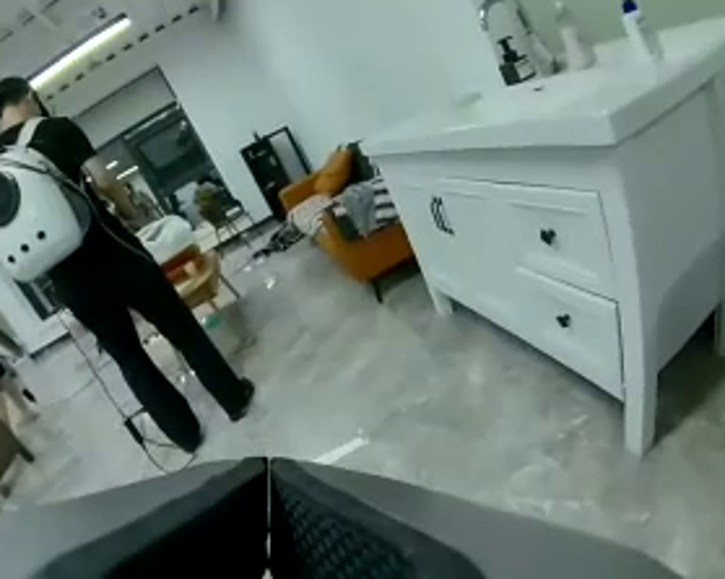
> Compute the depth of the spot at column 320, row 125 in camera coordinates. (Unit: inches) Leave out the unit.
131.2
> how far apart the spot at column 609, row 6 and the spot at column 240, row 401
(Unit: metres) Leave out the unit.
1.919
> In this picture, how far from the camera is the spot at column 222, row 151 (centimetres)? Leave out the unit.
431.5
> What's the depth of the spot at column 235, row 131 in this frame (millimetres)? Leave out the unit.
4277
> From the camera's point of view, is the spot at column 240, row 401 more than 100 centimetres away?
yes
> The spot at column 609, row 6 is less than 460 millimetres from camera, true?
no
